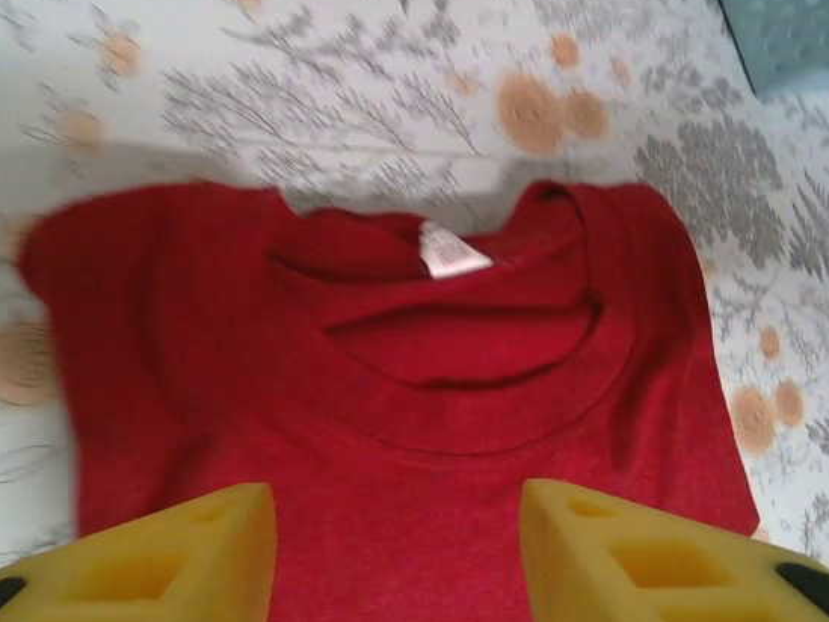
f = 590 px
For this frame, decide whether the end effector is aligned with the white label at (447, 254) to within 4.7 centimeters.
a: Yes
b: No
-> a
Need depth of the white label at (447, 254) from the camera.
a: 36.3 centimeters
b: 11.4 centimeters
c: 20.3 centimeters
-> c
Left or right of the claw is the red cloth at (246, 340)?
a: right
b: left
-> b
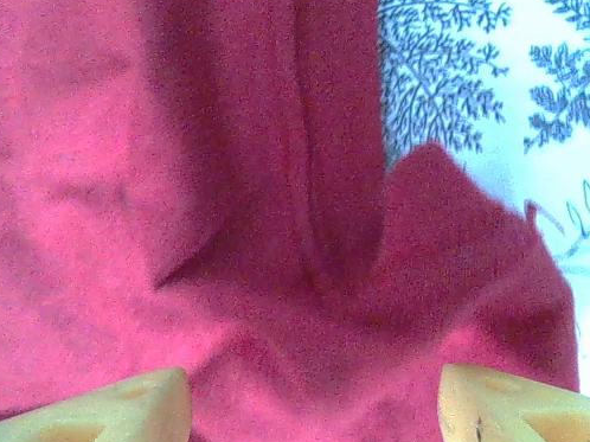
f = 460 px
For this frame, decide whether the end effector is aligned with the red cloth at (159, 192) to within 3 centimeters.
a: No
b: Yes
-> a
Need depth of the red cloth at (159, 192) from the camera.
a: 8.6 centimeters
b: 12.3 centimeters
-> b
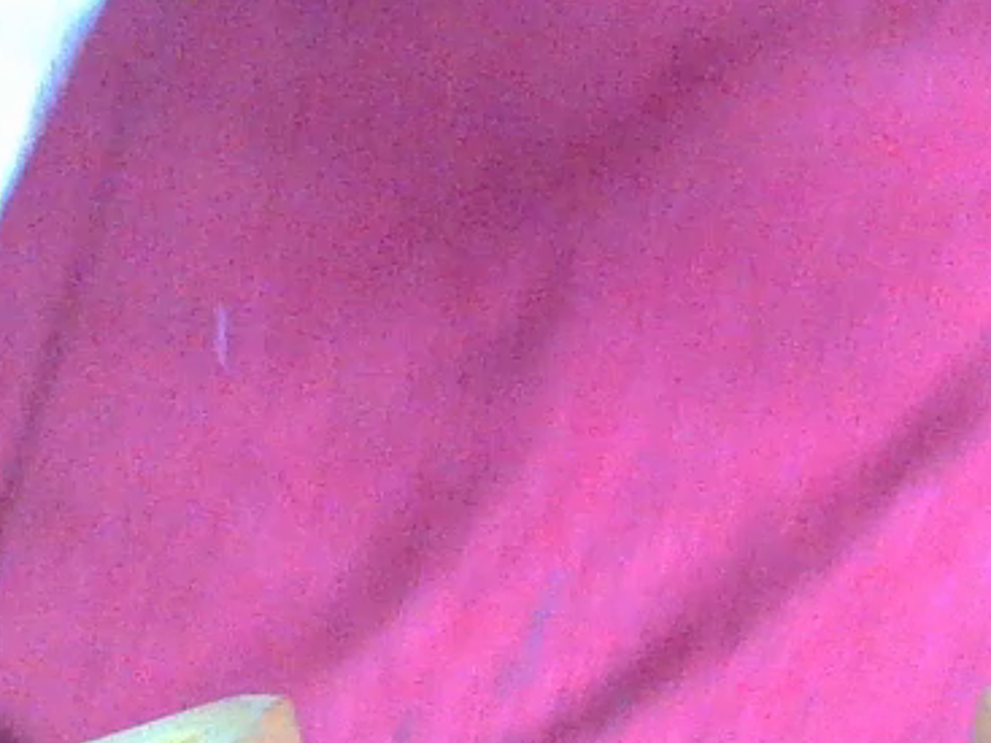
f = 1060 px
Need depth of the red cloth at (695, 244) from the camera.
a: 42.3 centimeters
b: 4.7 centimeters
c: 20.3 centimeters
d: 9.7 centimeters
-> c
